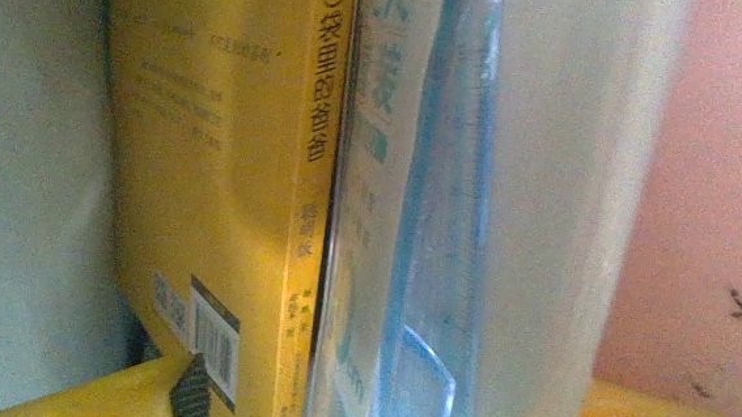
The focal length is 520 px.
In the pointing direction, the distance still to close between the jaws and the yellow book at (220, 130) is 76 mm.
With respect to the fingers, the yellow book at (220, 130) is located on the left.
